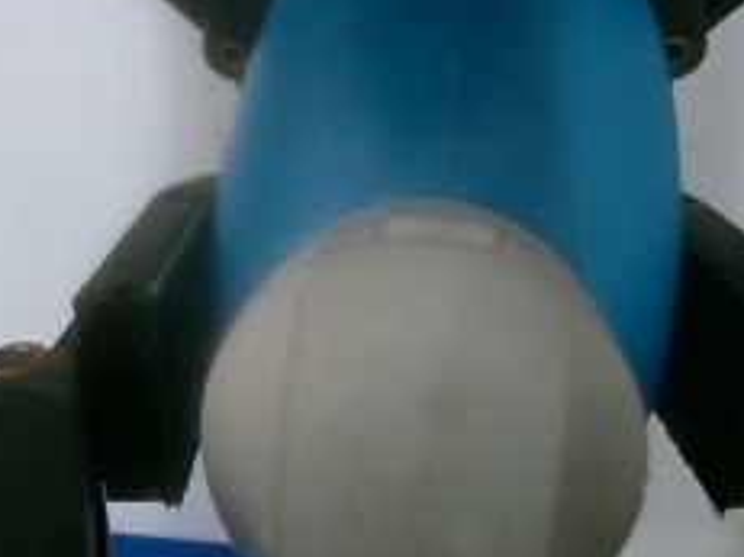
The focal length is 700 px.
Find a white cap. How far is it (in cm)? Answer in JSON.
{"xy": [423, 410], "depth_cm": 3.7}
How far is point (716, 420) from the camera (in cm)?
9.3
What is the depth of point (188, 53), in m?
0.337
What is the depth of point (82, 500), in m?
0.065
